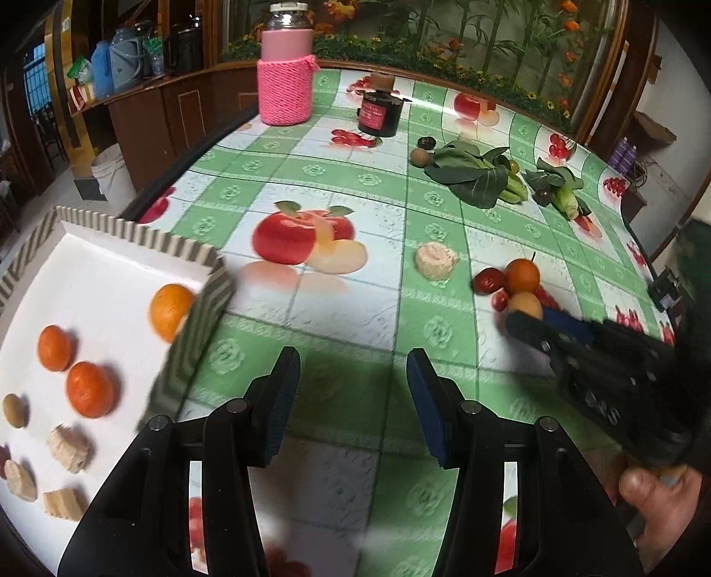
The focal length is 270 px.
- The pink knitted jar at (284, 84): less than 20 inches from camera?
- yes
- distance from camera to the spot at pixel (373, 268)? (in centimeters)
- 19.6 centimeters
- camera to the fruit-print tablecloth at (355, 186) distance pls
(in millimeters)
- 251 millimeters
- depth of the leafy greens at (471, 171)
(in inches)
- 10.4 inches
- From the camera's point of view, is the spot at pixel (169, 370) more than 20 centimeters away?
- no
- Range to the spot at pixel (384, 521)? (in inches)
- 4.0 inches
